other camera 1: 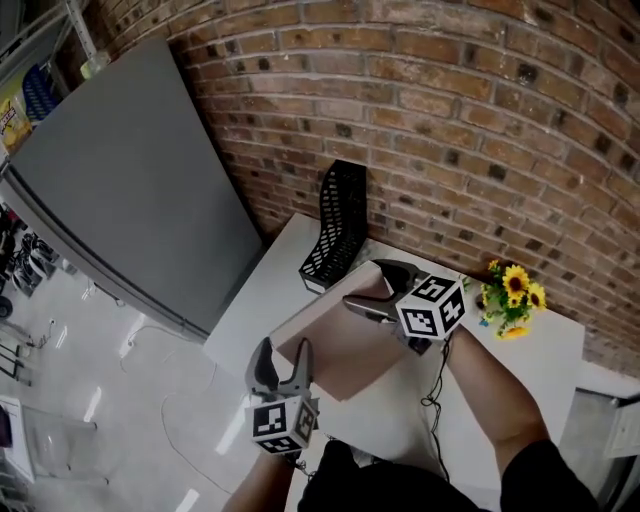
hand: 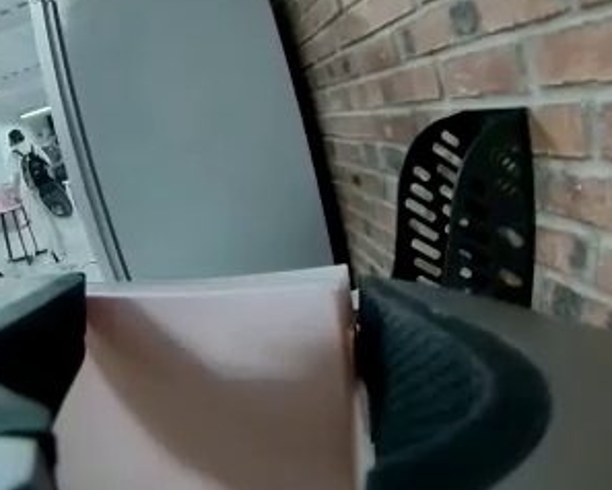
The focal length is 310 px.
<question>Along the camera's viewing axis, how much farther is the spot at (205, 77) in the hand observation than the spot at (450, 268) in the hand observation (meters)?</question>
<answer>about 0.265 meters</answer>
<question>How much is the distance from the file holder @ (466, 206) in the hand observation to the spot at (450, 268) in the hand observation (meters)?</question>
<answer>about 0.056 meters</answer>
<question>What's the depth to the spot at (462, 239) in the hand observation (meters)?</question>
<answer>about 0.285 meters</answer>
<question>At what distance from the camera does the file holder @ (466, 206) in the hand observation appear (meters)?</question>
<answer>about 0.274 meters</answer>
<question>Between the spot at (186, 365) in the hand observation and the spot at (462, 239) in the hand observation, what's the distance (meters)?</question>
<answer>about 0.253 meters</answer>
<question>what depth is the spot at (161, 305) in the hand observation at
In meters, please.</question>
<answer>about 0.105 meters</answer>
